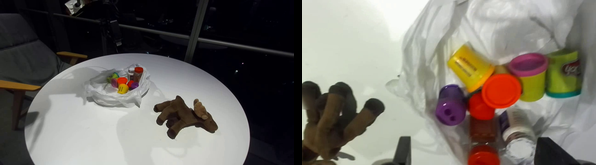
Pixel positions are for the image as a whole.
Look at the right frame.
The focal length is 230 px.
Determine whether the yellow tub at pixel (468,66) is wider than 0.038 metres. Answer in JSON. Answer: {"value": true}
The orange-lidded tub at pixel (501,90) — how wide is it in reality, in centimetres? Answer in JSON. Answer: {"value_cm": 5.3}
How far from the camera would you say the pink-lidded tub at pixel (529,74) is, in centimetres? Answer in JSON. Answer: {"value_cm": 30.6}
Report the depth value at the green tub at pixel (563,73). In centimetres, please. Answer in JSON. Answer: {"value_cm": 30.6}
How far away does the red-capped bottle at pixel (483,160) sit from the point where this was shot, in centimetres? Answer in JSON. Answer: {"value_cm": 31.5}
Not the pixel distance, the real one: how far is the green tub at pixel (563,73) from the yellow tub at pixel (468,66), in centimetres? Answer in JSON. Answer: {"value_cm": 12.3}
